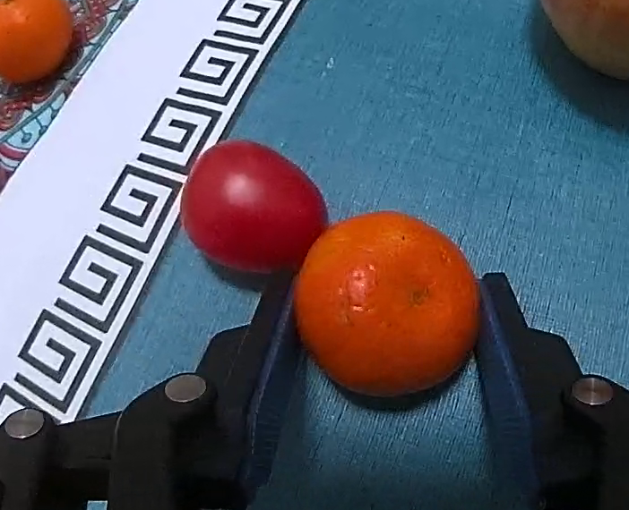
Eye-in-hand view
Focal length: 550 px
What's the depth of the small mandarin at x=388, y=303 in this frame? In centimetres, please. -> 9.7 centimetres
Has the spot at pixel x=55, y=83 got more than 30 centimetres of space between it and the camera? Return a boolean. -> false
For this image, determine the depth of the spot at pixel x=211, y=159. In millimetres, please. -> 126 millimetres
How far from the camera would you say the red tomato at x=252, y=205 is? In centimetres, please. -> 12.1 centimetres
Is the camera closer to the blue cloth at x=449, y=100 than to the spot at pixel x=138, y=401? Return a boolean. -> false
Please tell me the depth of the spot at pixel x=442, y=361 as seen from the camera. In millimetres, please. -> 99 millimetres
